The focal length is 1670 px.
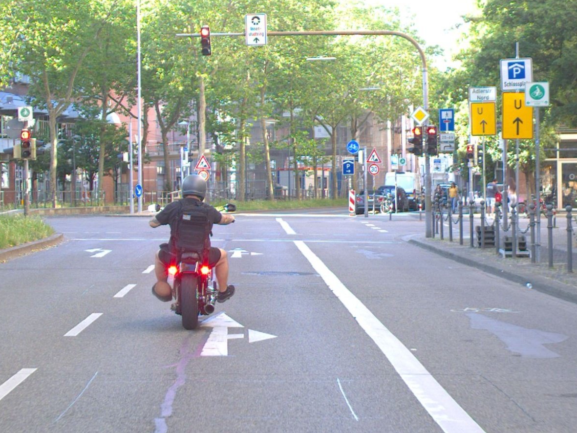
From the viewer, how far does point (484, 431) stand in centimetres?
1069

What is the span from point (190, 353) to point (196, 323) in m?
1.07

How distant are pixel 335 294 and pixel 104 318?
229 inches

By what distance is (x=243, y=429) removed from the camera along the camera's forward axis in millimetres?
10800

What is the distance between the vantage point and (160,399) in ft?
40.6

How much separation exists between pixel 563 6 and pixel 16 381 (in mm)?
25447

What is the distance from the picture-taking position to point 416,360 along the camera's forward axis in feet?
49.5

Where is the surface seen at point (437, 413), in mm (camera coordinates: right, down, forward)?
(1028, 1350, 11558)

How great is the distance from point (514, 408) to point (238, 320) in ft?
26.4

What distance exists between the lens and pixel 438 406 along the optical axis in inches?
467

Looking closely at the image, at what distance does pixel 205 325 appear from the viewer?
16839 mm

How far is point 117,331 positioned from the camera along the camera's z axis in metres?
18.0

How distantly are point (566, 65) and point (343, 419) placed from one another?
26129 millimetres

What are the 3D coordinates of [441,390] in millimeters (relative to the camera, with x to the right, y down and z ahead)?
(1176, 1325, 12814)

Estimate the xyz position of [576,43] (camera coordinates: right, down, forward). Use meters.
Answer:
(6.25, -3.71, 36.17)

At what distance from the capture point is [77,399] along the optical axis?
1218 cm

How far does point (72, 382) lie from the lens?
43.5 feet
